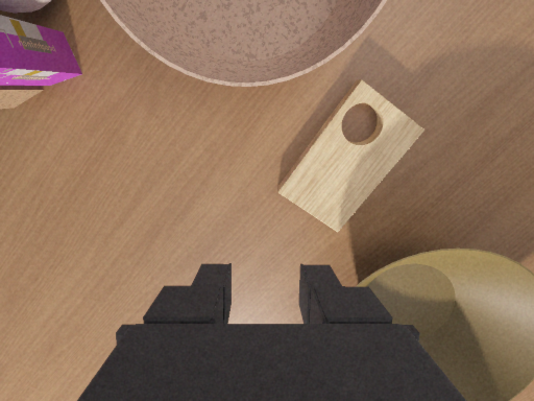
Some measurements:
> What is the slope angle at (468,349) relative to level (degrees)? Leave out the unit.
50
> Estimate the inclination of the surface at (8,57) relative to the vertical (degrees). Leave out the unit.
0
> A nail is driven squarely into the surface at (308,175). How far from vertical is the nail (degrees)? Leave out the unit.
0
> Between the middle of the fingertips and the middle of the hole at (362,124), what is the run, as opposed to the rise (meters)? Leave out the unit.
0.103
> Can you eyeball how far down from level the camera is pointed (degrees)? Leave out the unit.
70
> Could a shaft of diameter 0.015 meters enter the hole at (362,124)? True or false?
true
